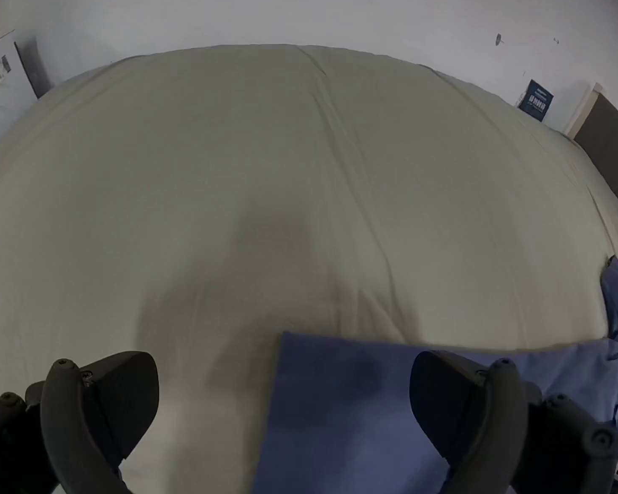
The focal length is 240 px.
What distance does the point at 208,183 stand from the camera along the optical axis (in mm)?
171

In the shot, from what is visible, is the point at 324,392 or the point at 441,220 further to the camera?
the point at 441,220

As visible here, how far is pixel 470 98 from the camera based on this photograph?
381mm

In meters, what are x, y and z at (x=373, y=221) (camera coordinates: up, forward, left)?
(0.018, 0.170, -0.047)

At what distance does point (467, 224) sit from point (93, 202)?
12.89 inches

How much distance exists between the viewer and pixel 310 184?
7.14 inches

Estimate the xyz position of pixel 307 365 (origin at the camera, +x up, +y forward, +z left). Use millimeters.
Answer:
(-62, 116, 0)

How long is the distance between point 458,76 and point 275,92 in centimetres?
68.2

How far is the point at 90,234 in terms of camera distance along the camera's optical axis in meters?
0.13

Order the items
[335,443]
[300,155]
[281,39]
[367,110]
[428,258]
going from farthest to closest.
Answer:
[281,39] > [367,110] > [300,155] > [428,258] > [335,443]

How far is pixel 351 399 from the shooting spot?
10.8cm

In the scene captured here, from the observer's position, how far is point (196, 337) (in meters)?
0.12

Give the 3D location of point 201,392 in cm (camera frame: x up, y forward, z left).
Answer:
(-7.7, 10.2, 5.4)

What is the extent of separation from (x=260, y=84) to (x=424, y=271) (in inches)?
11.90

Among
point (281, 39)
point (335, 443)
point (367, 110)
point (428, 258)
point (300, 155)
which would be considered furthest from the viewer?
point (281, 39)

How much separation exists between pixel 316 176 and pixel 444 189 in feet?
0.40

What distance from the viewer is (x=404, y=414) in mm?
105

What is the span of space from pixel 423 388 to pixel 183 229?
0.535 ft

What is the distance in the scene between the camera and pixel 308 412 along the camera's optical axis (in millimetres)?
103

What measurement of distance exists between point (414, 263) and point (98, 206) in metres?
0.25

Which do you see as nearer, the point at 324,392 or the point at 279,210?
the point at 324,392

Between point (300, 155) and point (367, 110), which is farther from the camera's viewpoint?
point (367, 110)

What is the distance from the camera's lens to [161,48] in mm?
455
